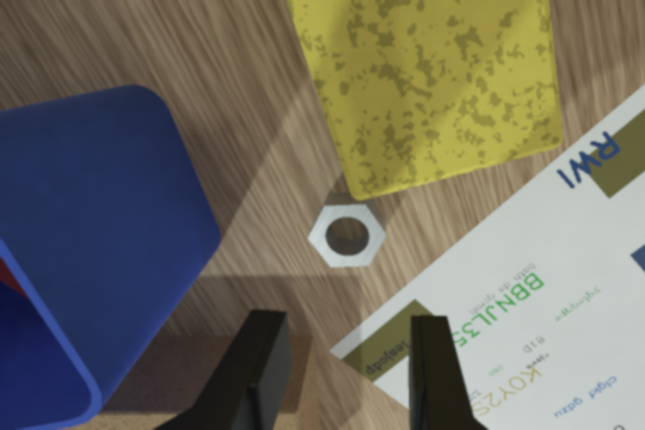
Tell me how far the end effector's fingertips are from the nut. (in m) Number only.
0.052
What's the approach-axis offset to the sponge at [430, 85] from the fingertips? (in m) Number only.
0.022
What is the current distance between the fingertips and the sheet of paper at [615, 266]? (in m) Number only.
0.125
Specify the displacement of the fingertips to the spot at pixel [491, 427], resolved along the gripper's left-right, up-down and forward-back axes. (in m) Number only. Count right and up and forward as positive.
(+0.064, -0.108, +0.060)
